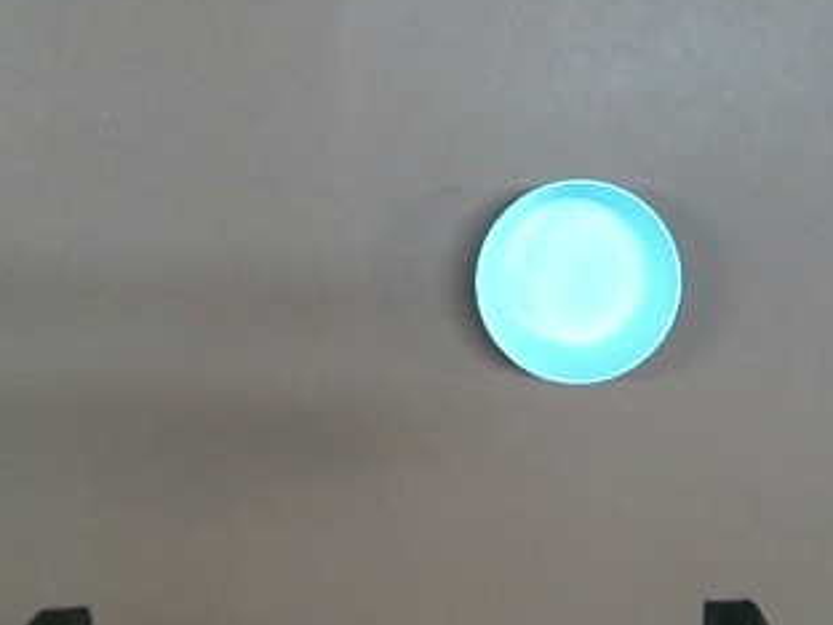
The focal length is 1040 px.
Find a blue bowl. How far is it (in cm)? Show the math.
Position in the image: (578, 279)
Edges: (476, 281), (679, 281)
Span in the image = 679 - 476 = 203 px
Actual span ≈ 12.1 cm
Depth = focal length · actual span / span in the image = 1040 · 12.1 / 203 = 62.0 cm
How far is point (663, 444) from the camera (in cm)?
66.0
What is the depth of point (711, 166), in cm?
64.3
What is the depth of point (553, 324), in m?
0.643
